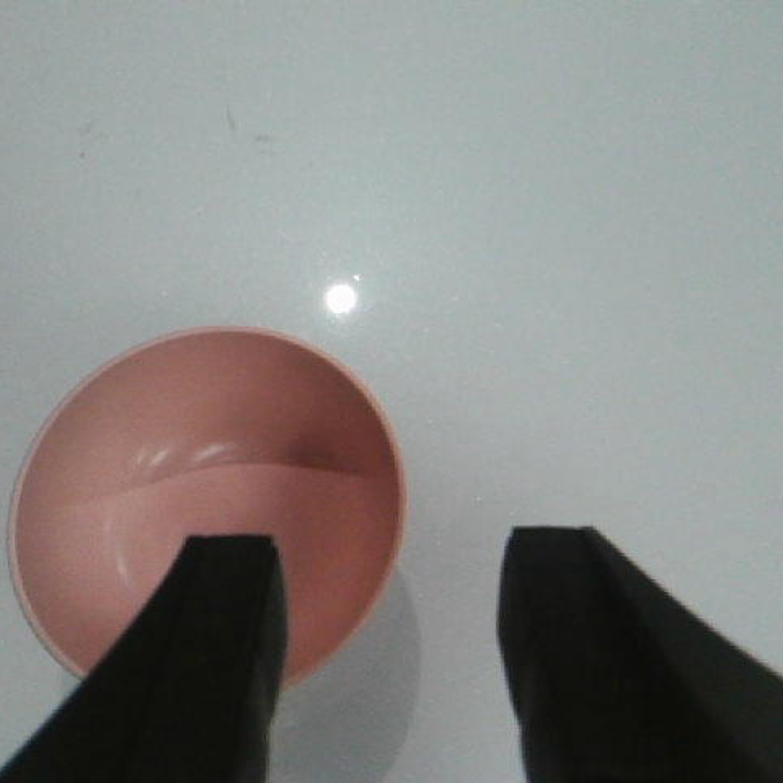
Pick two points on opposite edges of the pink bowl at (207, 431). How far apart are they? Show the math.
True size ≈ 13.4 cm
Edges: (14, 495), (404, 511)
Size in the image = √((404 - 14)² + (511 - 495)²) = 390 px
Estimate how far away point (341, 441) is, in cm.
31.4
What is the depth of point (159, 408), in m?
0.309
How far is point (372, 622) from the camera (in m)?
0.312
